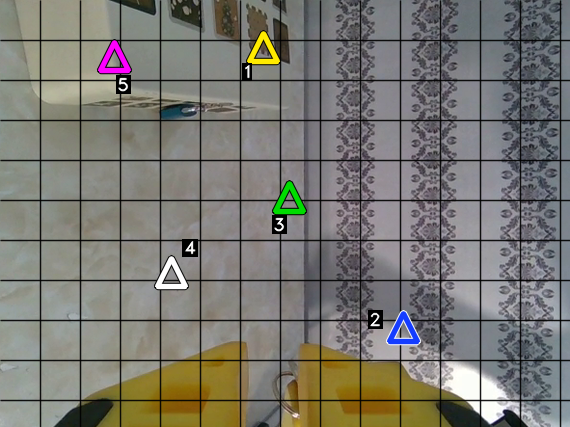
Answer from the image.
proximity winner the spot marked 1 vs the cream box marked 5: cream box marked 5
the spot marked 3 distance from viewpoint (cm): 61.5
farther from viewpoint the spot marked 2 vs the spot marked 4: spot marked 2
